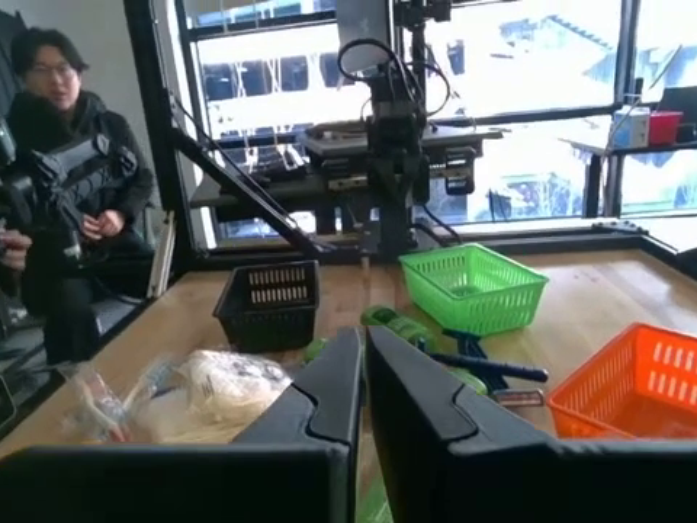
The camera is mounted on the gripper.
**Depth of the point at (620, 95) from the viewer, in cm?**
around 330.2 cm

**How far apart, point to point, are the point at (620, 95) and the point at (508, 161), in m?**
around 0.832 m

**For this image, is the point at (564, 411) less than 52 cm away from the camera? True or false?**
true

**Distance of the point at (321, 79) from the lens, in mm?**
around 3383 mm

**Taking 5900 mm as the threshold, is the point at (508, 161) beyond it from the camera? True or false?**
false

